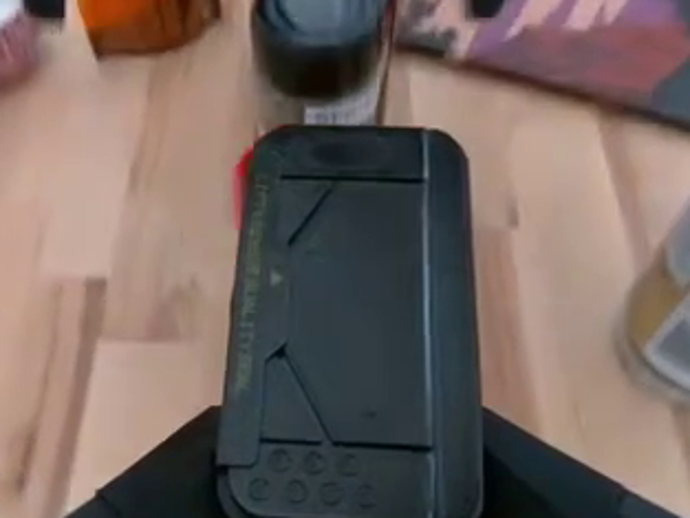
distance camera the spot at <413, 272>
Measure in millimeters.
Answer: The depth is 92 millimeters.
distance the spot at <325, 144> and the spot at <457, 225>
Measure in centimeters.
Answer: The distance is about 2.1 centimeters.
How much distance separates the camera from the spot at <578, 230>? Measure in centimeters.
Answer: 32.3 centimeters.
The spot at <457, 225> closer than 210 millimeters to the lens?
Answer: Yes
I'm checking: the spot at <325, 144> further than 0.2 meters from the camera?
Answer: No
